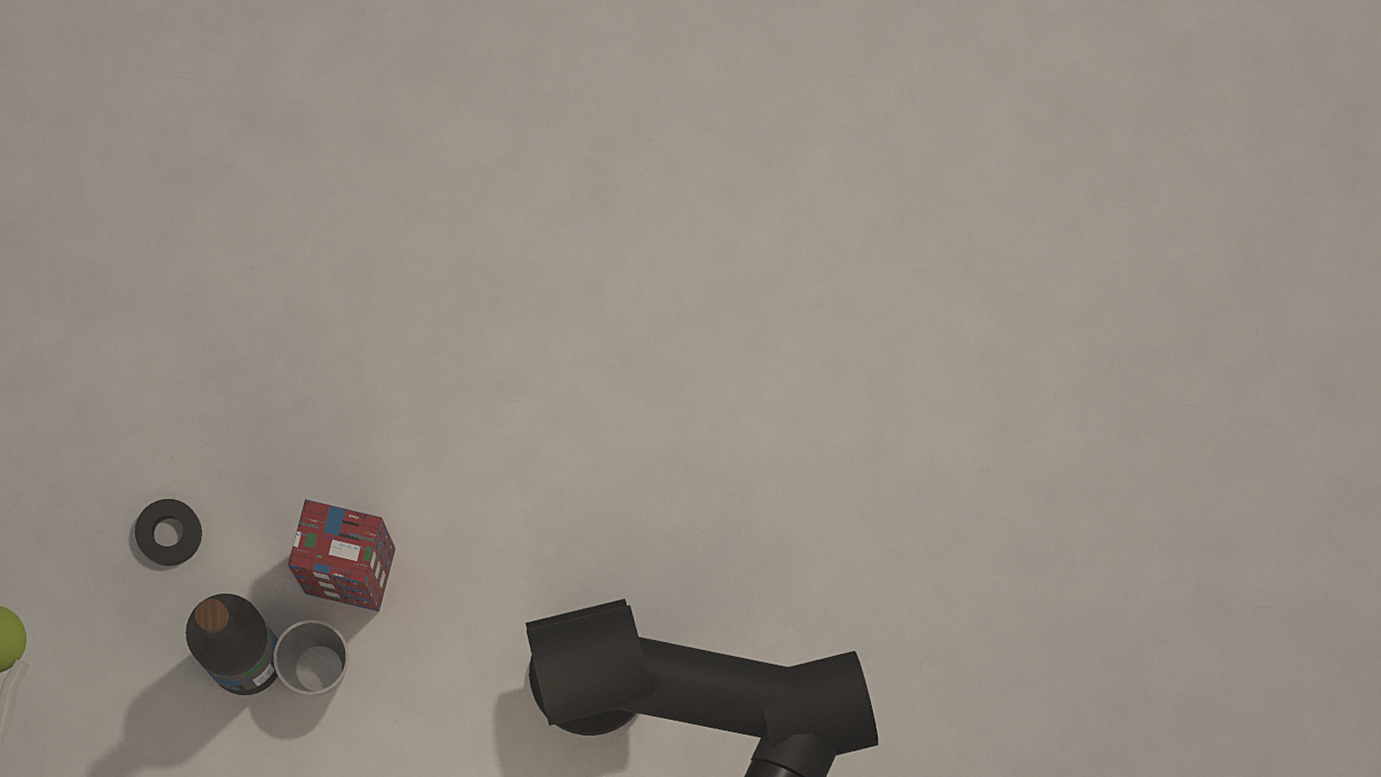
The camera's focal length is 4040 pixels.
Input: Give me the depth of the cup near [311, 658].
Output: Roughly 4.11 metres
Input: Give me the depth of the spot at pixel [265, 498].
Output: Roughly 4.15 metres
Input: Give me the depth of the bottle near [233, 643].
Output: Roughly 3.89 metres
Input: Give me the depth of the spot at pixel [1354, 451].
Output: Roughly 4.15 metres
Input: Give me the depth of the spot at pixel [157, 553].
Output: Roughly 4.12 metres
